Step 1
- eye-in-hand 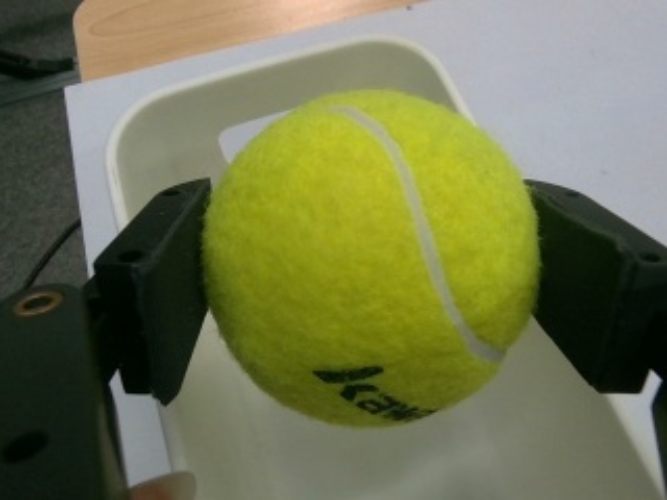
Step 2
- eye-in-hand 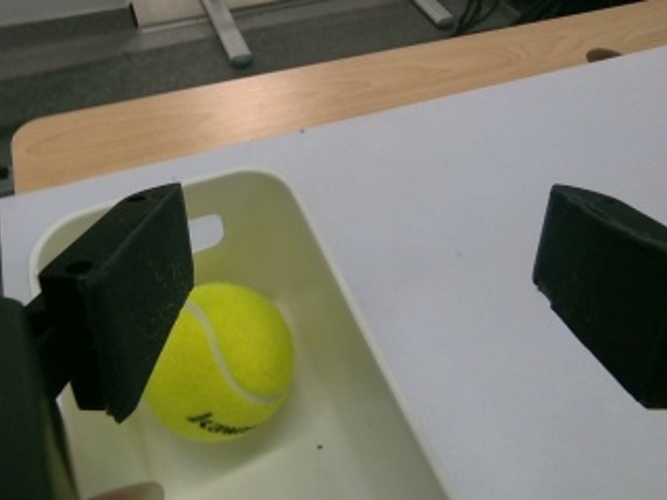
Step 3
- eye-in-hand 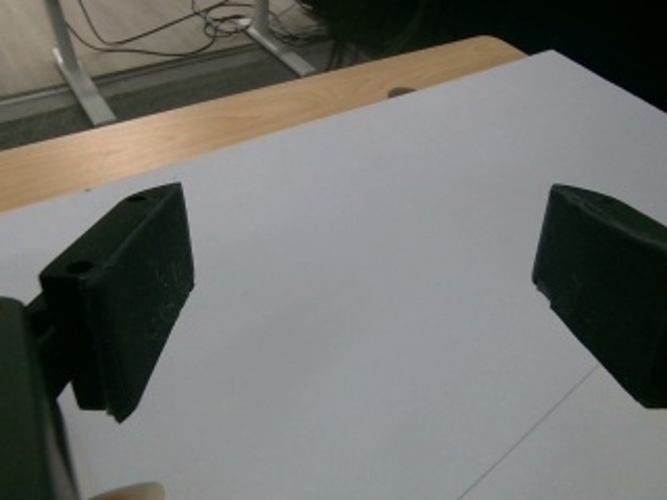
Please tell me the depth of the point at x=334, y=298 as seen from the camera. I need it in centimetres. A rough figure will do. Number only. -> 29
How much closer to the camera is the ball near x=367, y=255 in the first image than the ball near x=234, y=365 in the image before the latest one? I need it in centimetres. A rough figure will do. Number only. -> 12
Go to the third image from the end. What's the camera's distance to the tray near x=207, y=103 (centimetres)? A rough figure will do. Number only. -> 14
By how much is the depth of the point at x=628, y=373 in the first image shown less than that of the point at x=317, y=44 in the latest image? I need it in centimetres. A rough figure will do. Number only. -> 199
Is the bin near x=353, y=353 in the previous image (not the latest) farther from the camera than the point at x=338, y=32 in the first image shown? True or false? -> False.
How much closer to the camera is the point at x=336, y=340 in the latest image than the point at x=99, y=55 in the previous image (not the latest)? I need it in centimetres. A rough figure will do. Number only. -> 118
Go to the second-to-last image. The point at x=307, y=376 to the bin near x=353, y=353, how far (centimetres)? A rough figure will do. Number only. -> 7
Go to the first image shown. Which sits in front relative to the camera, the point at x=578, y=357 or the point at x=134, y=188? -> point at x=578, y=357
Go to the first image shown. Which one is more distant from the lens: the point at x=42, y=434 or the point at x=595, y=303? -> point at x=595, y=303
